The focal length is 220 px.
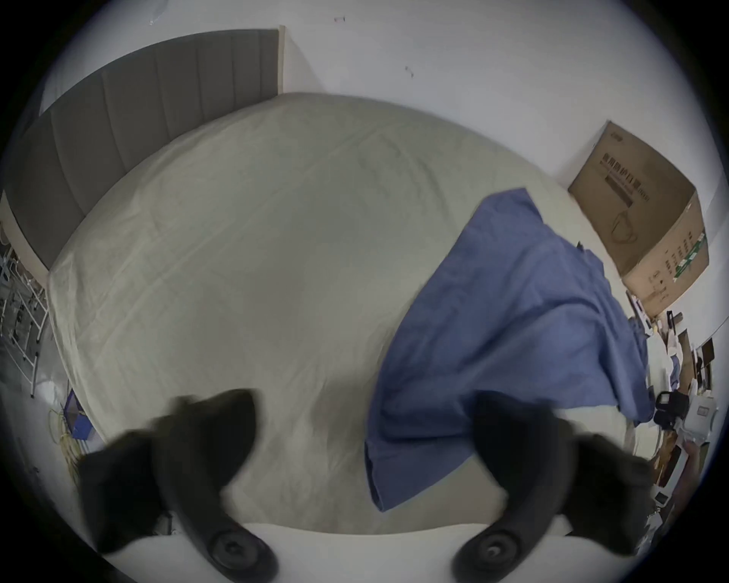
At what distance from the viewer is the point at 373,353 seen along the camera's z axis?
0.159 meters

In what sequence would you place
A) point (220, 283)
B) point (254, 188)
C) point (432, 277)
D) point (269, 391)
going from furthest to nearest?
point (254, 188) → point (432, 277) → point (220, 283) → point (269, 391)

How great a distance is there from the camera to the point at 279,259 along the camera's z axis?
189mm

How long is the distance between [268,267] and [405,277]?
0.418ft

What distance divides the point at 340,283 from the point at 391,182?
187 mm

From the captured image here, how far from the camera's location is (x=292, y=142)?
32.4 cm

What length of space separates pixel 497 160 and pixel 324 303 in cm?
66.9

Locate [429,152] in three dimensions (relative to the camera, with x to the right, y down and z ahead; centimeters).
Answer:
(13.6, -29.4, 37.9)

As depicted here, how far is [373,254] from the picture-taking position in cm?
20.7

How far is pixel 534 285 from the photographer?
0.726ft

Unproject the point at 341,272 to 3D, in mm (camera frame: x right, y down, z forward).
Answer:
(-21, -18, 192)

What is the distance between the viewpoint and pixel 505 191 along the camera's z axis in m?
0.351

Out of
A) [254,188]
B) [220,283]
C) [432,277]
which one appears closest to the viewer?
[220,283]

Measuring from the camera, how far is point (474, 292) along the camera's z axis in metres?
0.199

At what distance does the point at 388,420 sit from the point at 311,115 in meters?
0.657

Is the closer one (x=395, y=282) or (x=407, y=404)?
(x=407, y=404)

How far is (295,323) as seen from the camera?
0.530ft

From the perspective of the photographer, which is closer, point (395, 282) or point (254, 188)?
point (395, 282)

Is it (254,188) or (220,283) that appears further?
(254,188)

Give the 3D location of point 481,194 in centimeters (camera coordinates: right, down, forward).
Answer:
(20.4, -17.3, 31.9)

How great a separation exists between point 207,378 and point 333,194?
23.6cm

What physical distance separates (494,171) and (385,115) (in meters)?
0.367

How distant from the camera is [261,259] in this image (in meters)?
0.187
